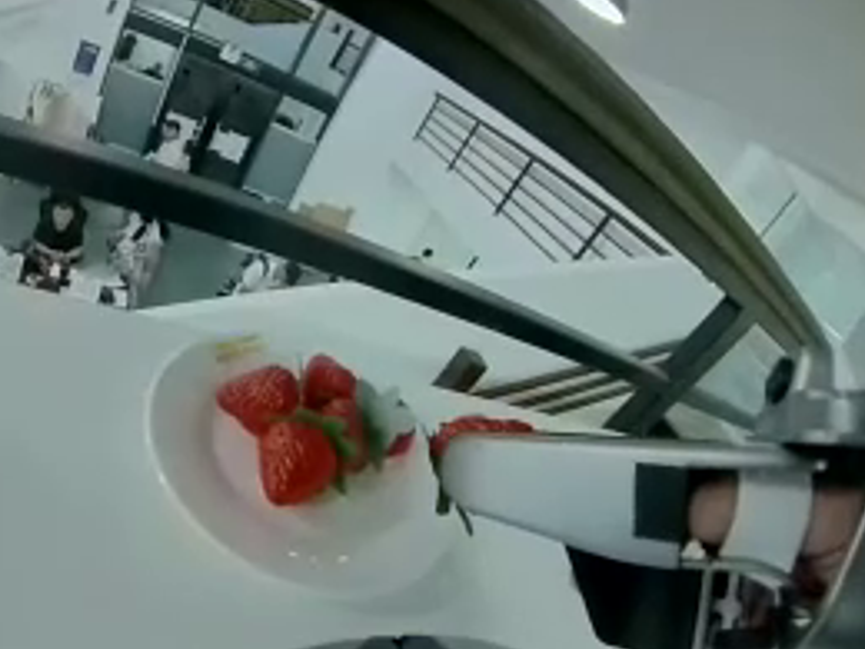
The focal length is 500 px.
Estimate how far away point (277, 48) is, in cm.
602.9
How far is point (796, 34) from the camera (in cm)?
297.8
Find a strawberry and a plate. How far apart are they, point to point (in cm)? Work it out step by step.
Strawberry: at (294, 454), depth ≈ 19.3 cm
Plate: at (377, 537), depth ≈ 21.8 cm
Gap across the image ≈ 5.0 cm
Depth gap = 21.8 − 19.3 = 2.5 cm
Straight-line distance = √(gap across the image² + depth gap²) = √(5.0² + 2.5²) = 5.6 cm
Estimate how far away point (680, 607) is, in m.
0.146
